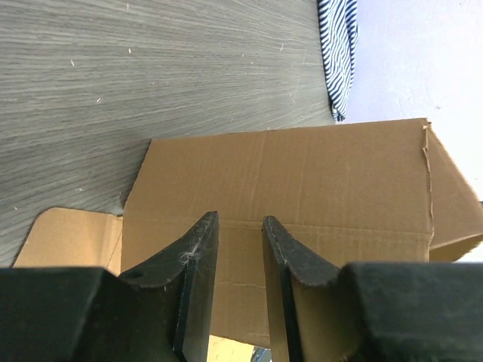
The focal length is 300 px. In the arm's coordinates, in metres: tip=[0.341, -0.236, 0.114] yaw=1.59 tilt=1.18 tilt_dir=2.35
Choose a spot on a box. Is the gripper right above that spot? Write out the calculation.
Box: at (364, 191)
Where the gripper would land: (107, 192)
Offset right in the image ≈ 0.025 m
Offset up in the image ≈ 0.015 m
Image right, in the arm's axes = (cos(yaw), sin(yaw)) = (cos(1.59), sin(1.59)) = (-0.019, 1.000)
Image up, in the arm's axes = (-sin(yaw), cos(yaw)) = (-1.000, -0.019)
Move = offset right × image right + offset up × image up = 0.025 × (-0.019, 1.000) + 0.015 × (-1.000, -0.019) = (-0.015, 0.025) m
Goal = tip + move = (0.341, -0.236) + (-0.015, 0.025) = (0.326, -0.211) m
Distance to move = √((-0.015)² + 0.025²) = 0.029 m
Lined up (within 0.02 m)? 0.029 ≥ 0.02, so no
